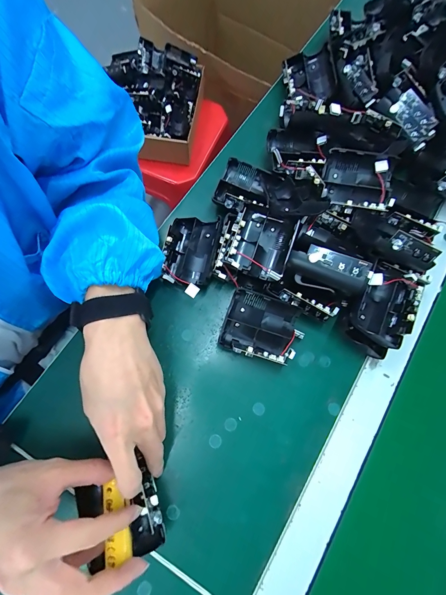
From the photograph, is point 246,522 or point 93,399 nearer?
point 93,399

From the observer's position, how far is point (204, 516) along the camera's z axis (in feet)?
0.930

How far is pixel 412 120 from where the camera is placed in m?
0.349

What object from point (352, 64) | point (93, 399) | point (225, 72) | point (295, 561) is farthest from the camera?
point (225, 72)

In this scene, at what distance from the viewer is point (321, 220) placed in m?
0.342

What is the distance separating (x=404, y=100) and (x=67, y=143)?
38.8cm

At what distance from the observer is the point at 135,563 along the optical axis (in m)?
0.230

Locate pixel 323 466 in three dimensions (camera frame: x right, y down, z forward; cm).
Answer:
(10.6, 17.7, 29.9)

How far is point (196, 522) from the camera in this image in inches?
11.12

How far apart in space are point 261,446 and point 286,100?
0.446 meters

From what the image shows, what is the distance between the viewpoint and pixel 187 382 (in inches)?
12.46

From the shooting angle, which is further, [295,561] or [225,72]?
[225,72]

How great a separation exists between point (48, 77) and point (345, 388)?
1.287 ft

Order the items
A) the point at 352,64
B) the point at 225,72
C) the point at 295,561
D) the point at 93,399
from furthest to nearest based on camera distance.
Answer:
the point at 225,72 > the point at 352,64 > the point at 295,561 > the point at 93,399

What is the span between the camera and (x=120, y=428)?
0.216 metres

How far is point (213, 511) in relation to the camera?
285mm

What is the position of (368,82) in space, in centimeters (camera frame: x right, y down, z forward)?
(18.8, -27.8, 36.9)

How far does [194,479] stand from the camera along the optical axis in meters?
0.292

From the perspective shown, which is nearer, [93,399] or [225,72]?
[93,399]

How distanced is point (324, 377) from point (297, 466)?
0.320 feet

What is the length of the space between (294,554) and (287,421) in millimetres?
119

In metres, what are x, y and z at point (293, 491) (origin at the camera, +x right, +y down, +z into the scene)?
(0.071, 0.198, 0.291)

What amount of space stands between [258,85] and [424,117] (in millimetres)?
469
